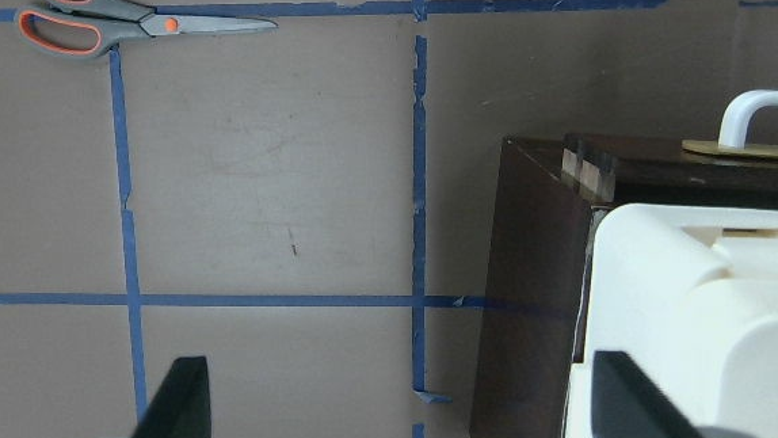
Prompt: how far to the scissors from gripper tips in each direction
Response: Left by 21.3 cm, up by 11.9 cm and forward by 34.1 cm.

